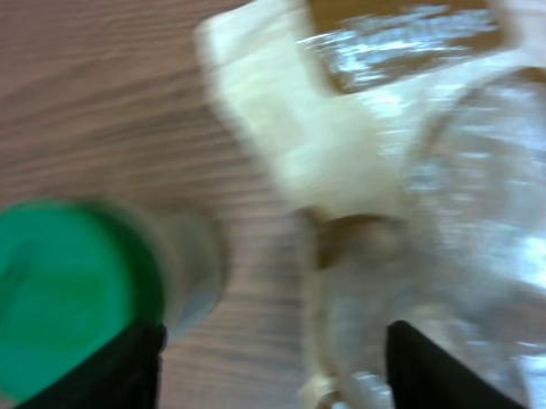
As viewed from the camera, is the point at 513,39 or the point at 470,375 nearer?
the point at 470,375

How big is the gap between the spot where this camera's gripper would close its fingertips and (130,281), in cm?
5.0

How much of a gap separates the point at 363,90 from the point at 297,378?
0.457ft

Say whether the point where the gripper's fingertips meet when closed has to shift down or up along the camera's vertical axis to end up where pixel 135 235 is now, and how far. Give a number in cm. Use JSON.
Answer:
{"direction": "up", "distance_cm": 2.4}

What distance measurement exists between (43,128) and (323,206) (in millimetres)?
181

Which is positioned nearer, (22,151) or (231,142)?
(231,142)

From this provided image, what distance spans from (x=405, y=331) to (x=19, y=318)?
118mm

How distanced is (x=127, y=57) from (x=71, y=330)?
153 millimetres

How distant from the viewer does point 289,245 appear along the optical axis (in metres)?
0.184

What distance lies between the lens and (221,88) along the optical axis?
0.499 feet

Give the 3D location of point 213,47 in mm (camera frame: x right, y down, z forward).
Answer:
(-26, -68, 160)

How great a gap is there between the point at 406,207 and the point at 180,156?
0.398 ft

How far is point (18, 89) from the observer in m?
0.224

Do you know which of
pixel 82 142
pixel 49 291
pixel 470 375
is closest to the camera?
pixel 470 375

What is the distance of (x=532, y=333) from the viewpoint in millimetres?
158

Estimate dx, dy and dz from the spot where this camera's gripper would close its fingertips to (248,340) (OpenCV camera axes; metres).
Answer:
(-0.015, 0.035, 0.094)

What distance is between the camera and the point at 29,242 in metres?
0.119

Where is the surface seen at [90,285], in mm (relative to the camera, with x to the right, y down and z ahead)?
(-56, 25, 114)

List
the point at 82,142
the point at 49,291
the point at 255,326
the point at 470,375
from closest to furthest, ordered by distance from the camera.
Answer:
the point at 470,375 → the point at 49,291 → the point at 255,326 → the point at 82,142

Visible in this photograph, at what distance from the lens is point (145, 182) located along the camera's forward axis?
204 mm

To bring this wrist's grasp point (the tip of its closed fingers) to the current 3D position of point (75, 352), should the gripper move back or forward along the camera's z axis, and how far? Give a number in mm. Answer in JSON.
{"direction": "forward", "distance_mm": 20}

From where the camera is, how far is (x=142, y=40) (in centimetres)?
20.5

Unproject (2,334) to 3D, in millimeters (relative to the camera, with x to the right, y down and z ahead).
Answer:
(-88, 42, 122)

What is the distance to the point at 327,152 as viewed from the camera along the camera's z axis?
13.5 cm

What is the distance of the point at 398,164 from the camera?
0.131m

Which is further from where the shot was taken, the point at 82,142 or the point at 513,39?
the point at 82,142

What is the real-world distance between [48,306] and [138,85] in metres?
0.131
